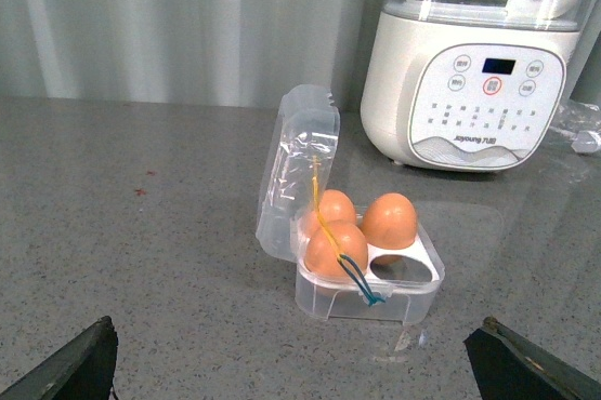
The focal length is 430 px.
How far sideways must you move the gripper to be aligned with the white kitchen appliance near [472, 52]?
Right by 20.9 centimeters

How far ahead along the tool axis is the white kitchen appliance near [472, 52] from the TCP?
38.6 centimeters

